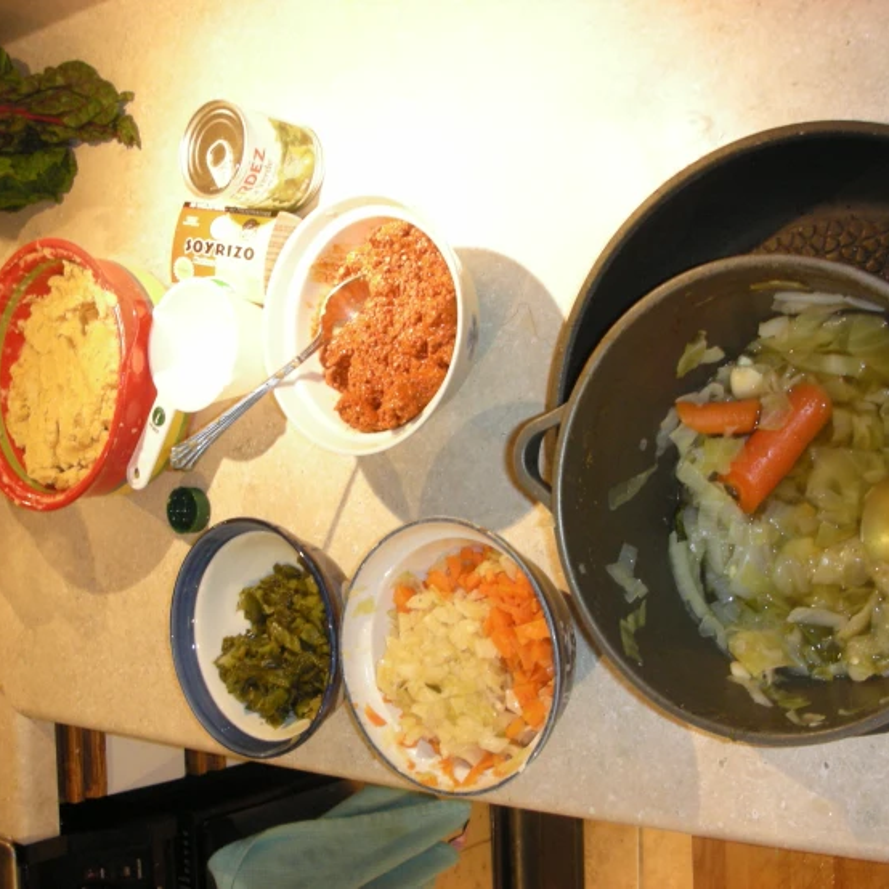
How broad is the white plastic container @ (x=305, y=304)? 6.1 inches
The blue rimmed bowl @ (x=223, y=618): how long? 6.2 inches
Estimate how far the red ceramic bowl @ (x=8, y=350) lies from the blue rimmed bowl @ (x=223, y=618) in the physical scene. 9.8 inches
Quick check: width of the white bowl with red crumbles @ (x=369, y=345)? 6.0 inches
